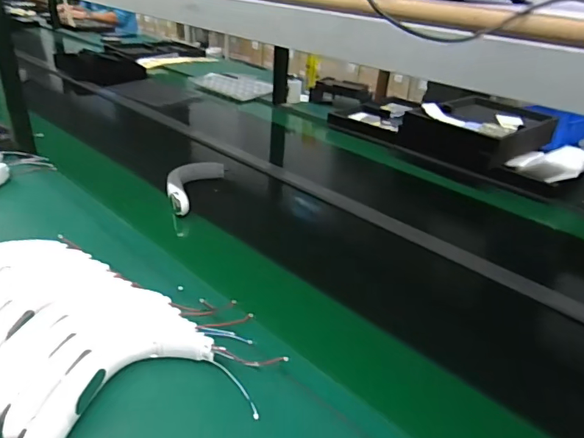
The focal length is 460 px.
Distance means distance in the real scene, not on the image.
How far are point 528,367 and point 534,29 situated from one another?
0.793 metres

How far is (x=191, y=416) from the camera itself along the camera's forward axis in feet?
1.785

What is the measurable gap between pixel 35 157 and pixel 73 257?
1.870 ft

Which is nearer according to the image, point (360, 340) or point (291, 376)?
point (291, 376)

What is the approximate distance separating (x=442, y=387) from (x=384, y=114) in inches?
46.67

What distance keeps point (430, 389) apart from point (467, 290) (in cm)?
41.7

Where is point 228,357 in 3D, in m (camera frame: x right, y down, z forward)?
(-0.084, 0.184, 0.609)

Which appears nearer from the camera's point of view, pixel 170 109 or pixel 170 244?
pixel 170 244

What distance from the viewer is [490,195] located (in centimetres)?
133.1

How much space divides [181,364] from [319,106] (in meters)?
1.415

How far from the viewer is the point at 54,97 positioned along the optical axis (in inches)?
85.76

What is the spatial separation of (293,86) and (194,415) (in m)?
1.439

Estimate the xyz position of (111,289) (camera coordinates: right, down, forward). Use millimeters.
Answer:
(-266, 104, 680)

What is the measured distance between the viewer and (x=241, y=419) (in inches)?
21.39

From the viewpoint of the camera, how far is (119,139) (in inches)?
85.70

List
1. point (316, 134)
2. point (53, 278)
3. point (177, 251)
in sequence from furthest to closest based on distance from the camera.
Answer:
point (316, 134) → point (177, 251) → point (53, 278)

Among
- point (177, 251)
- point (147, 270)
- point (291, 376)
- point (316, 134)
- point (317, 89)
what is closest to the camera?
point (291, 376)

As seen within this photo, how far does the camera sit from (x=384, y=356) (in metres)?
0.698

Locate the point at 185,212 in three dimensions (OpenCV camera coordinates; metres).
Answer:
(-0.224, -0.013, 0.964)

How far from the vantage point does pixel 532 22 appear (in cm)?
32.0

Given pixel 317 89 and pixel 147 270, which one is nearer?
pixel 147 270

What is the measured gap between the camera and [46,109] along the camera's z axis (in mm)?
2208

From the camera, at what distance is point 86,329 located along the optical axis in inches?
23.56
